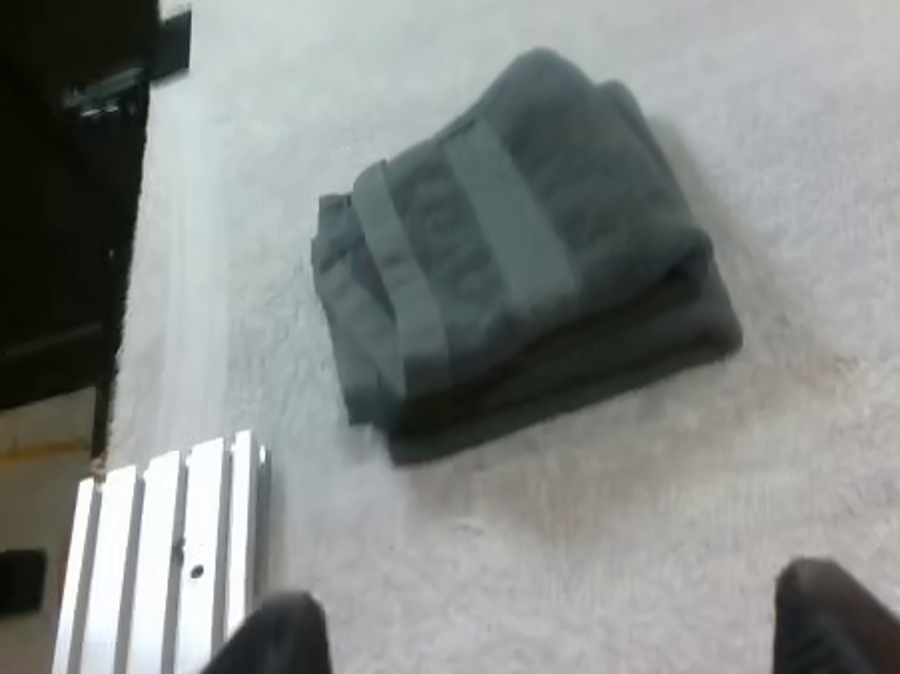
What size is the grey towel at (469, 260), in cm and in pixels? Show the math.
Real size ≈ 15.6 cm
Edge pixels: (326, 312), (677, 186)
Size in pixels = sqrt((677 - 326)^2 + (312 - 186)^2) = 373 px
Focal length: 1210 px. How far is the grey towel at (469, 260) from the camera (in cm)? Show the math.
Distance = focal length * real size / size in pixels = 1210 * 15.6 / 373 = 50.6 cm
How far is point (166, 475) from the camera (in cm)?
48.7
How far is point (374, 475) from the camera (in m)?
0.467
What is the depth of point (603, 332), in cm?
47.7
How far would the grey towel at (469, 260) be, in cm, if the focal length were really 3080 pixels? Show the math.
Distance = focal length * real size / size in pixels = 3080 * 15.6 / 373 = 128.8 cm
